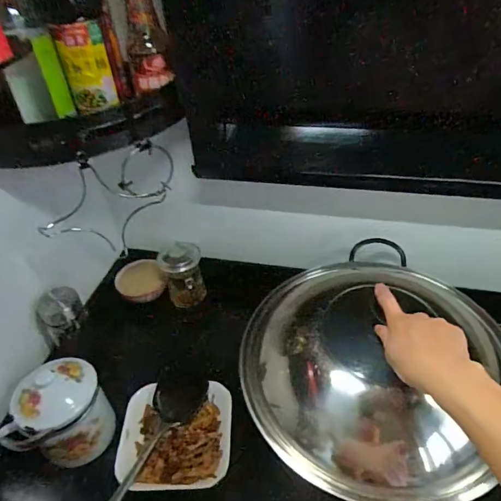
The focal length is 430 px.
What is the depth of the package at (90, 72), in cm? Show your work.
Edge pixels: (74, 22), (101, 111)
True span ≈ 12.3 cm
Apparent span = √((101 - 74)² + (111 - 22)²) = 93 px
Depth = focal length × true span / apparent span = 430 × 12.3 / 93 = 56.9 cm
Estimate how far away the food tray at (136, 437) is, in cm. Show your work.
Edge pixels: (119, 438), (231, 438)
True span ≈ 18.2 cm
Apparent span = 231 - 119 = 112 px
Depth = focal length × true span / apparent span = 430 × 18.2 / 112 = 69.9 cm
